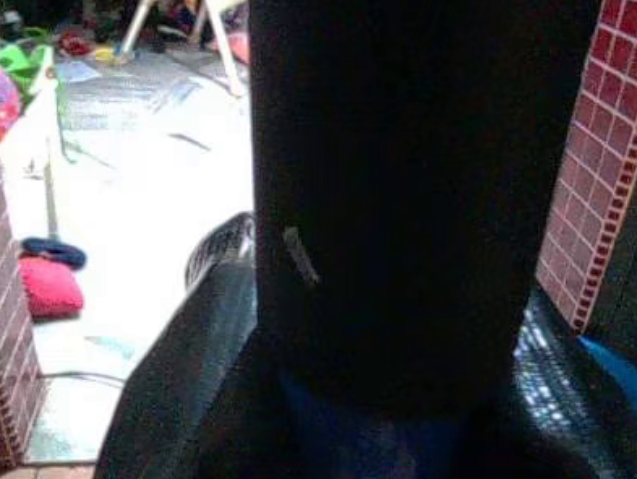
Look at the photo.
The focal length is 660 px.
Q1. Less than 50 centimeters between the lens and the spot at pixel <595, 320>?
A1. Nope

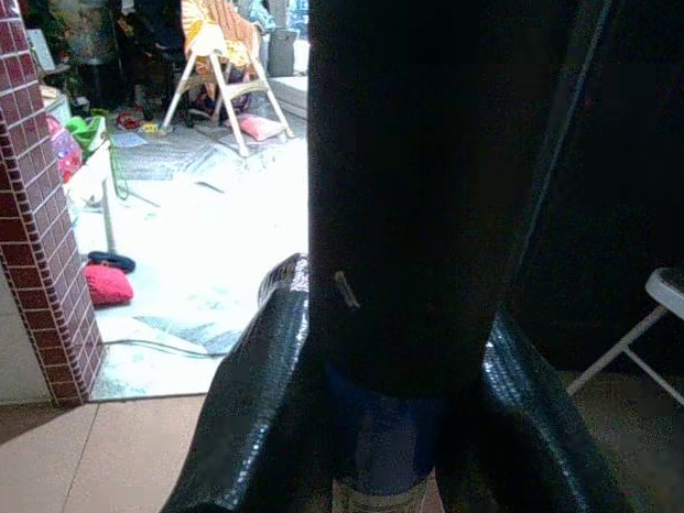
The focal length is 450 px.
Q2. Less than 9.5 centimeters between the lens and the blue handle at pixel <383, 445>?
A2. Yep

